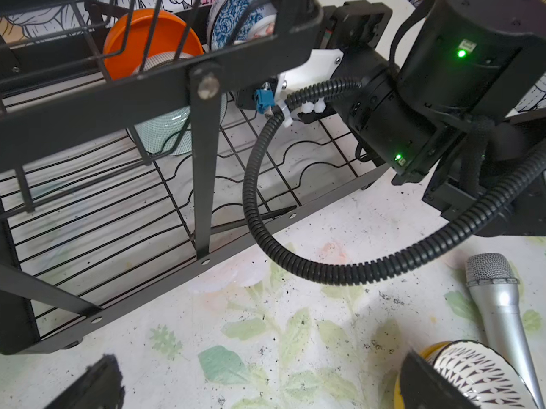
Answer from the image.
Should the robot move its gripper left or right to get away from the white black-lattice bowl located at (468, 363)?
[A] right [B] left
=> B
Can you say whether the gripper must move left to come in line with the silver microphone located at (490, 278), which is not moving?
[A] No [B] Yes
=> A
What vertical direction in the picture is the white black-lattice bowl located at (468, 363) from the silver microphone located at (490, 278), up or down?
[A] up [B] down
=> B
